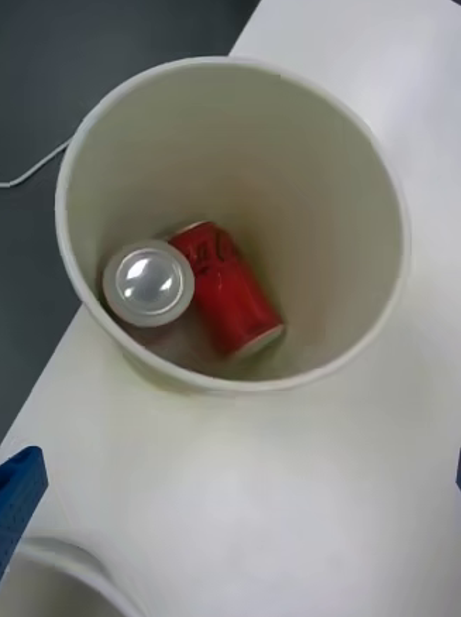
Prompt: depth from camera for the red can at (152,280)
A rough figure will do. Don't use digits.
Response: Forty-one centimetres

Prompt: Where along the depth axis is pixel (143,606), counting from the camera? A rough figure will do. Don't use digits.
Response: Forty-six centimetres

Prompt: Compare the depth of pixel (54,304) and pixel (271,189). Which is farther?
Response: Pixel (54,304)

